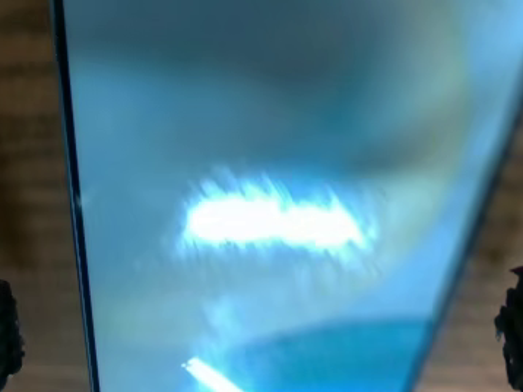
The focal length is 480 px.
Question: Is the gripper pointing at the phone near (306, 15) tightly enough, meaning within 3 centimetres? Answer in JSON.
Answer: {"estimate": false}

